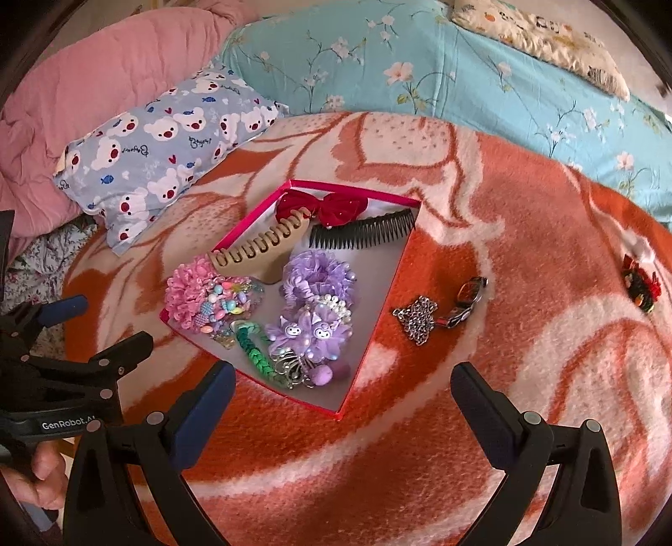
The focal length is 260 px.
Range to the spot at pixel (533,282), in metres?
That's 0.250 metres.
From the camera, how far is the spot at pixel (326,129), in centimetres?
Close to 51.6 centimetres.
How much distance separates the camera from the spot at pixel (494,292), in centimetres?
Around 25.8 centimetres.
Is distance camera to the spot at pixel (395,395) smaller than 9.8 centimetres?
No
